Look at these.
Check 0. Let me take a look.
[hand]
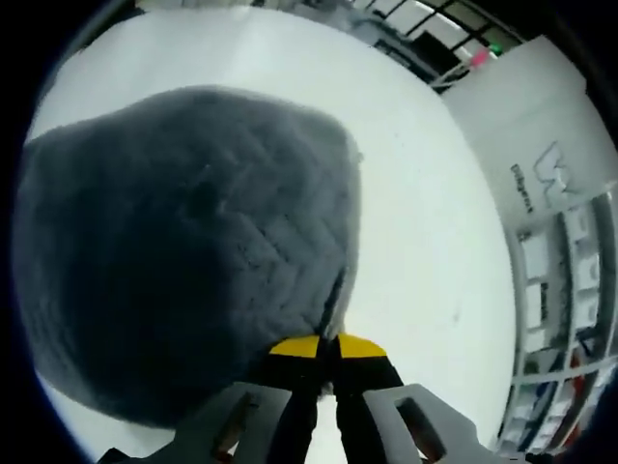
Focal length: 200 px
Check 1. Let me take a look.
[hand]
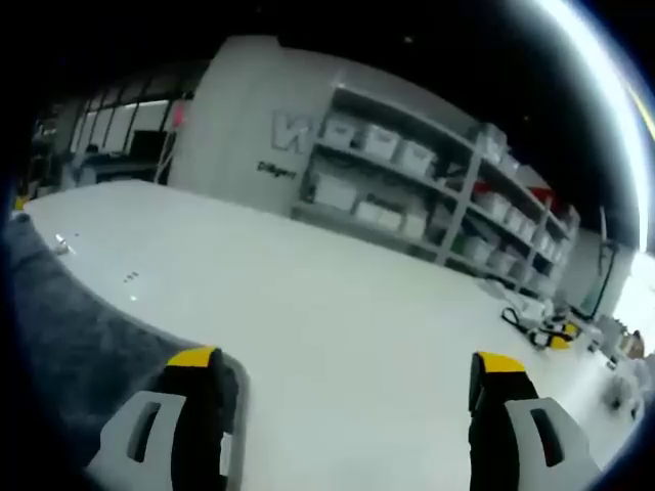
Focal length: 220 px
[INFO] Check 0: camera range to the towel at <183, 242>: 3.3 inches
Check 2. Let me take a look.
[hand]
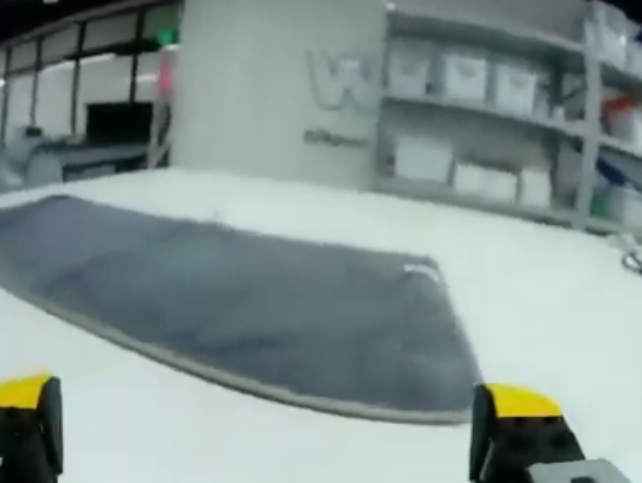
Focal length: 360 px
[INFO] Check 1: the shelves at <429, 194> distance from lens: 95.0 inches
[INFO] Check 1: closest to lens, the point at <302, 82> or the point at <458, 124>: the point at <302, 82>
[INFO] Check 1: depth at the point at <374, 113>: 72.7 inches
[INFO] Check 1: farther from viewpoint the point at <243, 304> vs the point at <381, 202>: the point at <381, 202>
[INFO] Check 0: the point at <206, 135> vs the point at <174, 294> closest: the point at <174, 294>
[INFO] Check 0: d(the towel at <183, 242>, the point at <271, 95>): 6.1 inches
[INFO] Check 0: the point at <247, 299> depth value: 3.8 inches
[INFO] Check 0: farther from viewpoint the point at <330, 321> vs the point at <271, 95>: the point at <271, 95>
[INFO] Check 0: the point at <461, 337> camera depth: 8.3 inches
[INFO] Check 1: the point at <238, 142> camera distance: 79.1 inches
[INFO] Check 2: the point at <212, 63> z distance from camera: 104.6 inches
